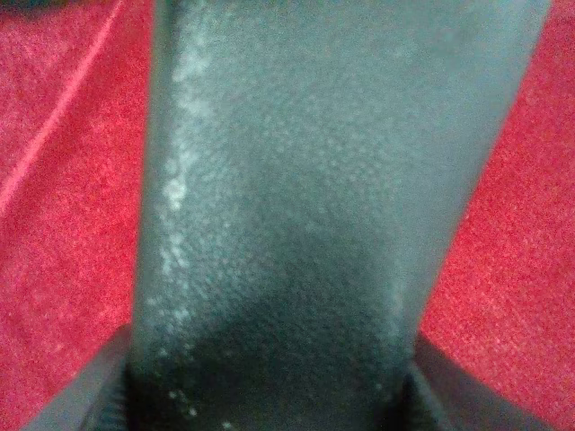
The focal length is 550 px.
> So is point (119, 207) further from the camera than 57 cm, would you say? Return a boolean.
false
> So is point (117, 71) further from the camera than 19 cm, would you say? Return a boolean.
true
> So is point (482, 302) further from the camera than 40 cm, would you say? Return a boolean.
false
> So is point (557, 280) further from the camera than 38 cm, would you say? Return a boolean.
false
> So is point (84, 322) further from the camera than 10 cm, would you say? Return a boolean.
true
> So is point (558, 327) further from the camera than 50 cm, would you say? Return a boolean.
false
